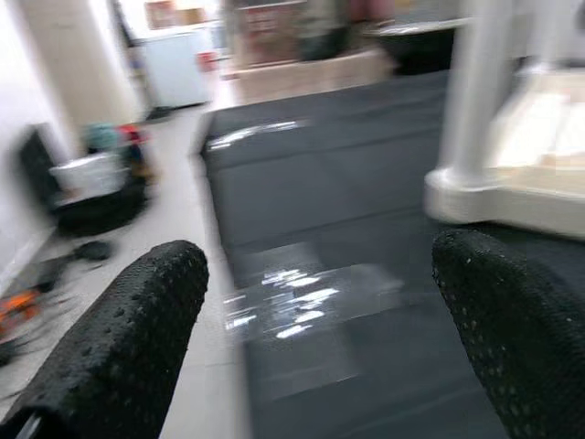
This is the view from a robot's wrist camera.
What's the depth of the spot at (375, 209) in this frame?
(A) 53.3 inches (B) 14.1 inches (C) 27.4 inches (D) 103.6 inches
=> B
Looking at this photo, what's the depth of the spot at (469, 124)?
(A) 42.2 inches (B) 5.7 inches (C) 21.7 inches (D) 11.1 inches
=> D
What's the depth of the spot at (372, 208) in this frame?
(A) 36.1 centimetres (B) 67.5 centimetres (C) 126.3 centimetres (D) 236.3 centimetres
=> A
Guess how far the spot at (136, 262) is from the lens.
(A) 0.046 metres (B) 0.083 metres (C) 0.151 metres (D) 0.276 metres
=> B
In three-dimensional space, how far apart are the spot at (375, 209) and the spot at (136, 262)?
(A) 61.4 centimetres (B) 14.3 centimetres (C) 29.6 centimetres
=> C
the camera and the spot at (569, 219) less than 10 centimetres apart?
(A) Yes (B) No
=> B
